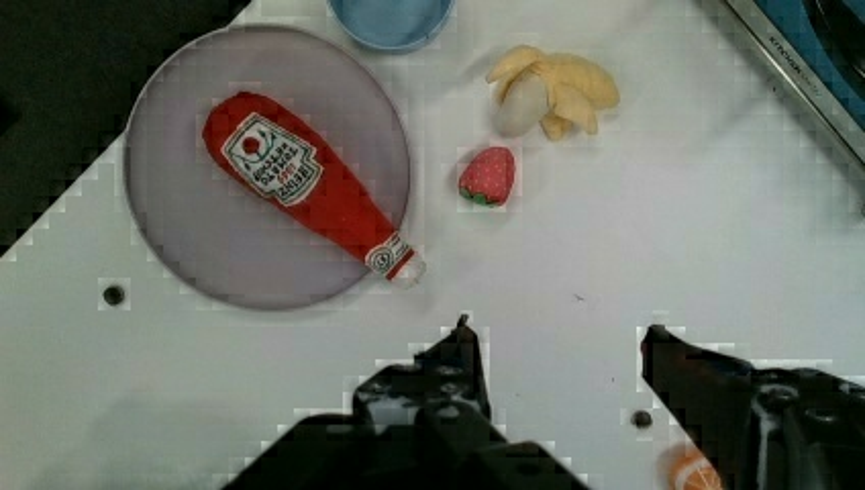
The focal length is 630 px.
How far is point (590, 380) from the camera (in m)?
0.566
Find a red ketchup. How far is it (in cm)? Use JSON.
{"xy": [296, 178], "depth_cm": 52.1}
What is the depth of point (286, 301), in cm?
56.3
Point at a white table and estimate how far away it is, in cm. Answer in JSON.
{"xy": [570, 235], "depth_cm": 57.1}
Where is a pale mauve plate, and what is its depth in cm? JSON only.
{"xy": [192, 235], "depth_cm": 54.9}
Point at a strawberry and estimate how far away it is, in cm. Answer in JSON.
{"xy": [488, 176], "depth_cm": 54.7}
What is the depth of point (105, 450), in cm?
56.4
